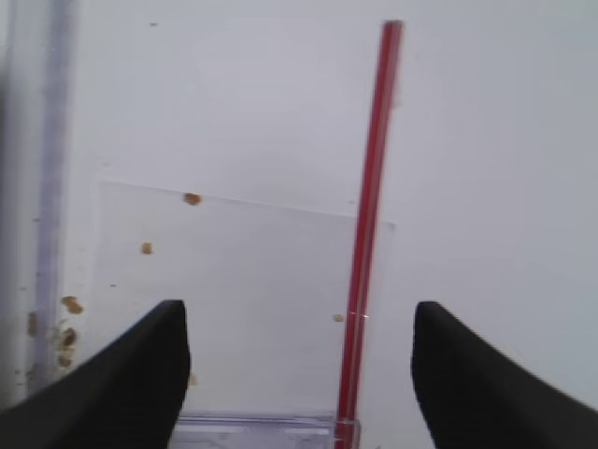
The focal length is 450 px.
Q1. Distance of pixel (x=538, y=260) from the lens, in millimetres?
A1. 255 mm

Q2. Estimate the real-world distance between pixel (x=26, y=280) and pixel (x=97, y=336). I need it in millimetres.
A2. 46 mm

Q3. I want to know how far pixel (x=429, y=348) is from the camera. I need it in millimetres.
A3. 105 mm

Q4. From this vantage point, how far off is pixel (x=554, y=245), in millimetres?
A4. 254 mm

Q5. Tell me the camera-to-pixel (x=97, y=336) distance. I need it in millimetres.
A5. 243 mm

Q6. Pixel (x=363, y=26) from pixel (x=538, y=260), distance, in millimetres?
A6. 159 mm

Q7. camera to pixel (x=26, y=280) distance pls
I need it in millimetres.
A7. 237 mm

